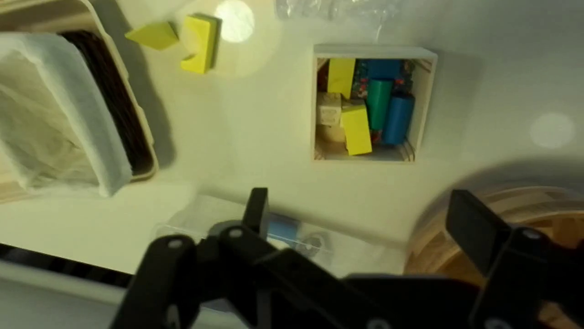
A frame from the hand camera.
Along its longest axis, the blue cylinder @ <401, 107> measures 63 millimetres.
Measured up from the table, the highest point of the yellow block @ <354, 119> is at 49 millimetres.
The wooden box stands 58 millimetres high.
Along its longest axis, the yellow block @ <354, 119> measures 60 millimetres.
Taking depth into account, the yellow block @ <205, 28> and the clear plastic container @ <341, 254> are 396 millimetres apart.
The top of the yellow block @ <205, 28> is 29 millimetres above the table.
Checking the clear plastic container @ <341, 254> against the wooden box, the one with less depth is the wooden box.
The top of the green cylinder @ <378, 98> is 31 millimetres above the table.
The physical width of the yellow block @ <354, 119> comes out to 29 millimetres.
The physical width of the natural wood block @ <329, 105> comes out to 29 millimetres.
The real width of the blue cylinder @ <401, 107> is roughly 30 millimetres.
